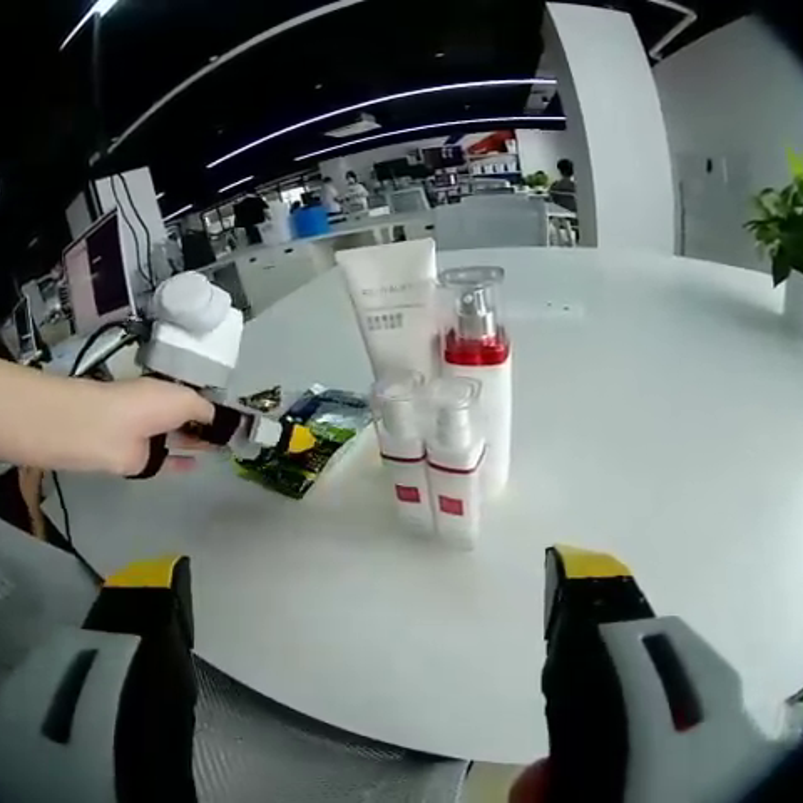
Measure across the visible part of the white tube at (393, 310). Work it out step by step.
True span ≈ 4.8 cm
Edges: (357, 314), (435, 307)
Span in the image = √((435 - 357)² + (314 - 307)²) = 78 px
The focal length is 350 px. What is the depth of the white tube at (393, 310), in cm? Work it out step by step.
Depth = focal length · true span / span in the image = 350 · 4.8 / 78 = 21.5 cm
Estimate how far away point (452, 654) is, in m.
0.156
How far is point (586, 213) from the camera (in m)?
1.990
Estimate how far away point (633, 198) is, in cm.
163.7
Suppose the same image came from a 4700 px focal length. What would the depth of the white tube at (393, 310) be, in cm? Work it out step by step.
Depth = focal length · true span / span in the image = 4700 · 4.8 / 78 = 289.2 cm
